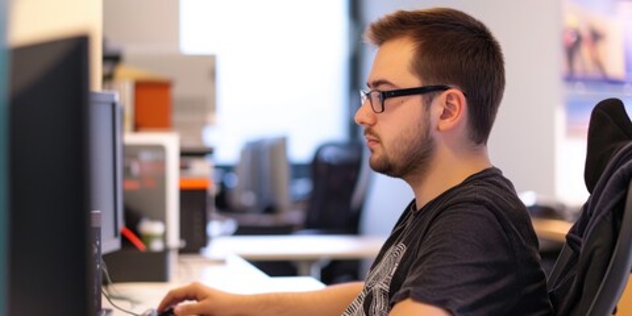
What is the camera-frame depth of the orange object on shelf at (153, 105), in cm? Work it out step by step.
Opposite edges: (153, 80), (153, 129)
Physical span across the view ≈ 18.9 cm
Span in the image = 129 − 80 = 49 px
Focal length ≈ 890 px
Distance = focal length × physical span ÷ span in the image = 890 × 18.9 ÷ 49 = 343.3 cm
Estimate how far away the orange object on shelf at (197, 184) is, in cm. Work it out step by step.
Opposite edges: (179, 183), (211, 183)
Physical span across the view ≈ 10.7 cm
Span in the image = 211 − 179 = 32 px
Distance = focal length × physical span ÷ span in the image = 890 × 10.7 ÷ 32 = 297.6 cm
